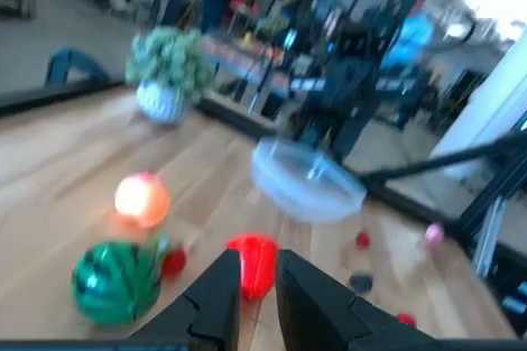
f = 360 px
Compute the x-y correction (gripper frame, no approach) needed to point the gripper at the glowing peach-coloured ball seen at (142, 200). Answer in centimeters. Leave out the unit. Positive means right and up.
(-9.6, -5.9)

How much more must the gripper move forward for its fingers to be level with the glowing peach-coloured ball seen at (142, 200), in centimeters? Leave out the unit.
23.4

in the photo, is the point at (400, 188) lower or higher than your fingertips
higher

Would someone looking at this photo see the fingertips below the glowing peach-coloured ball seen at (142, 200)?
yes

